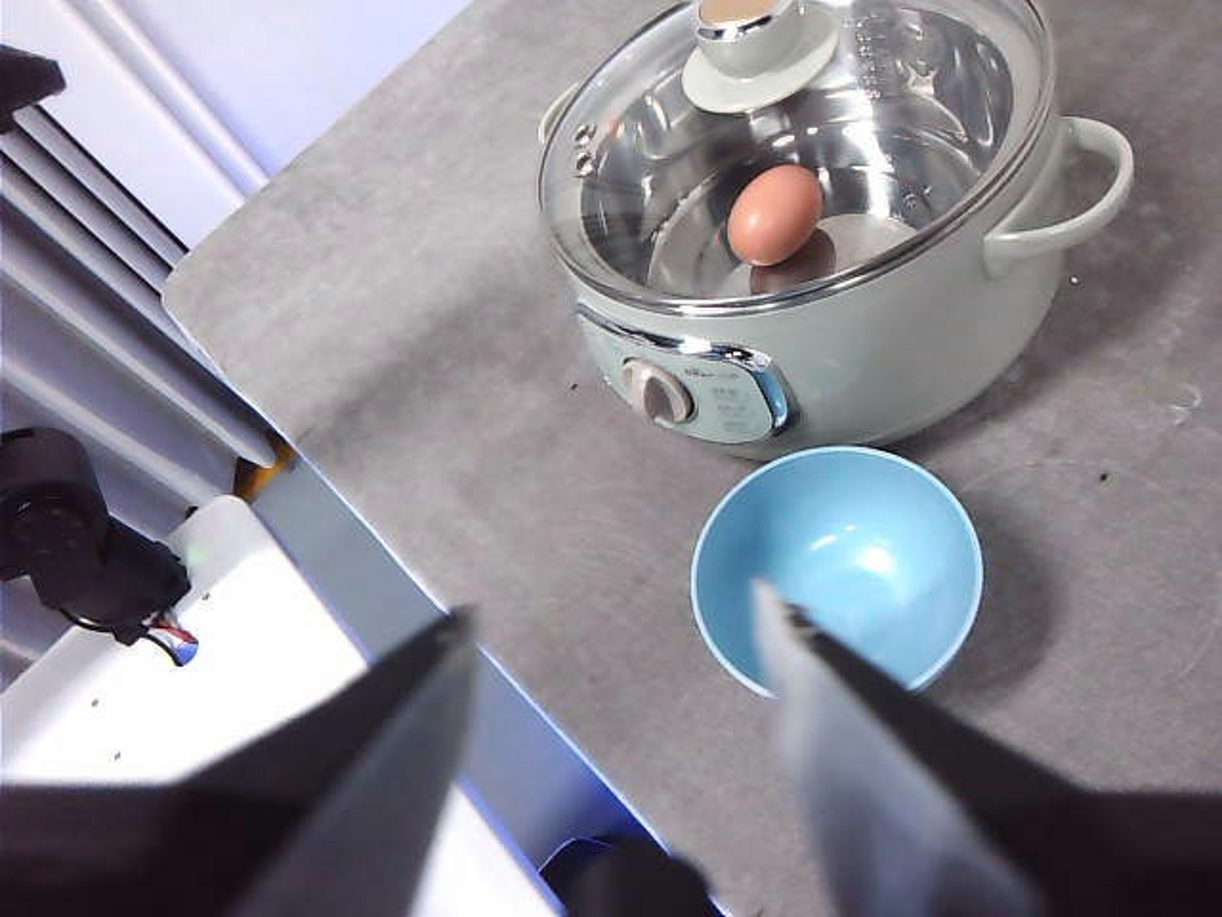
Do you know how wide the egg located at (778, 209) is? Measure in cm. A rough figure will do.
=> 4 centimetres
